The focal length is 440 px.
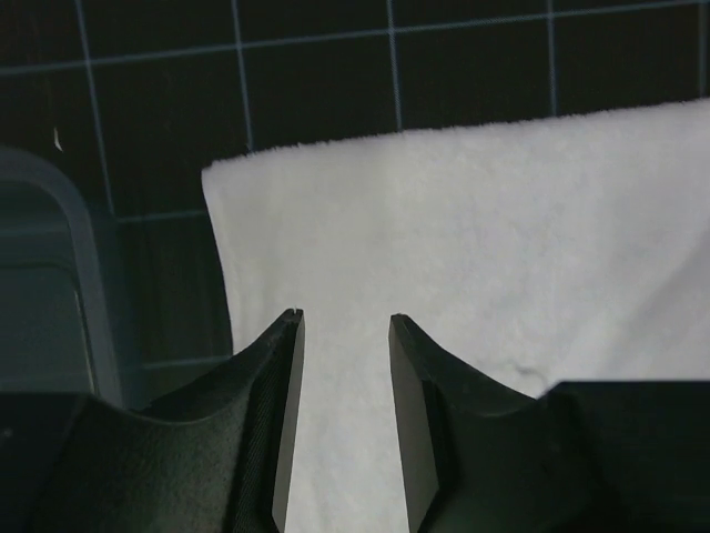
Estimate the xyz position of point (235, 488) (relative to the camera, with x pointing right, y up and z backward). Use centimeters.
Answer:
(-1.8, -3.3, -6.4)

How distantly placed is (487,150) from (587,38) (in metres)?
0.101

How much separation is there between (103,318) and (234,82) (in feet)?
0.577

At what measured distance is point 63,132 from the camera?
300 mm

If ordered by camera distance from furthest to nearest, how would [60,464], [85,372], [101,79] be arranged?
1. [85,372]
2. [101,79]
3. [60,464]

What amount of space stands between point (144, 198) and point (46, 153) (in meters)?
0.074

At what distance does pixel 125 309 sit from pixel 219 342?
0.235 feet

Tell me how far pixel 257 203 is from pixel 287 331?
201 millimetres

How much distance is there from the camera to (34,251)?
30.7 centimetres

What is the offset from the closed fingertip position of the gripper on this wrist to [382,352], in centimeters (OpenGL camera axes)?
(2.3, -4.3, -17.2)

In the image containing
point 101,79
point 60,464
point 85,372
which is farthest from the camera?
point 85,372

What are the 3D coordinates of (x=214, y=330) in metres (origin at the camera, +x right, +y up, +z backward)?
(-0.103, -0.045, -0.318)

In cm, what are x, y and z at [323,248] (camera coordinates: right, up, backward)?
(-2.3, 1.5, -31.1)

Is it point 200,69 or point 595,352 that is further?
point 595,352

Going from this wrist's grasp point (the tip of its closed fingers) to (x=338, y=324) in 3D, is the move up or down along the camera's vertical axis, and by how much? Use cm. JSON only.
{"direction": "down", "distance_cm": 2.2}

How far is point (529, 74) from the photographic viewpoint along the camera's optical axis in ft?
0.979

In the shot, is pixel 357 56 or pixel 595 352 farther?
pixel 595 352

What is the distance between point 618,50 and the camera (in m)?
0.297

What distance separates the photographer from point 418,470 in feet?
0.299

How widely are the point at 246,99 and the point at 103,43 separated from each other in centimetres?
10.3

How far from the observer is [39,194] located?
0.993ft

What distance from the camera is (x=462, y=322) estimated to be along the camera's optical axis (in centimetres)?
31.9

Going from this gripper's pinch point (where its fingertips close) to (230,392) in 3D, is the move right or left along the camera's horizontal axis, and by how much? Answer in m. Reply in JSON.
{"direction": "left", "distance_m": 0.020}

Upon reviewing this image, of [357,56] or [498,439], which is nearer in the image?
[498,439]

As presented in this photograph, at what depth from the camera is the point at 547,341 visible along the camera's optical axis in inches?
12.65

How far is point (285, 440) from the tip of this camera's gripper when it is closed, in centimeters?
5.0

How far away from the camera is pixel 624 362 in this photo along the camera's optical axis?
1.063 ft
